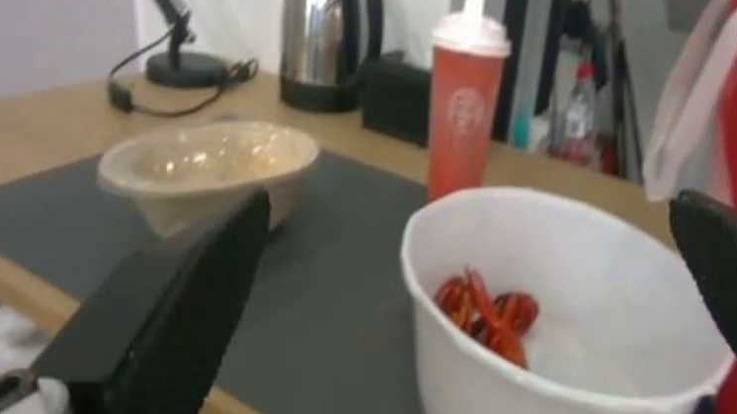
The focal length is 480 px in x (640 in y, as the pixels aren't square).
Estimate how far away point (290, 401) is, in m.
0.35
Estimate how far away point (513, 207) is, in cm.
45.5
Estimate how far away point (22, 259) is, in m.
0.43
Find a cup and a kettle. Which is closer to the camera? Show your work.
Cup: pixel (472, 45), depth ≈ 48.2 cm
Kettle: pixel (320, 62), depth ≈ 88.1 cm
Compare the depths: 48.2 < 88.1
Closer to the camera: cup
